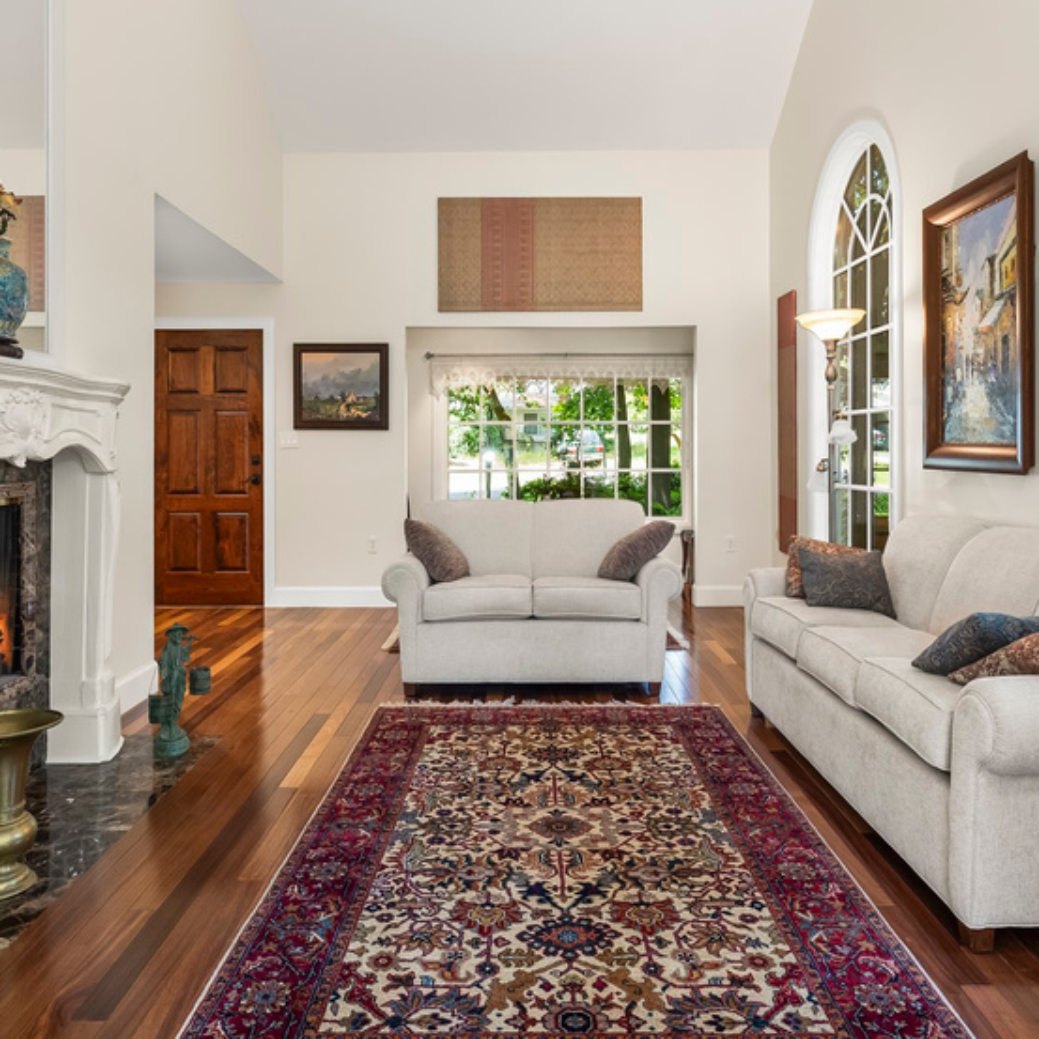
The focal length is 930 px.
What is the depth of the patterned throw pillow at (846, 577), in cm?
374.8
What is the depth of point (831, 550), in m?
3.92
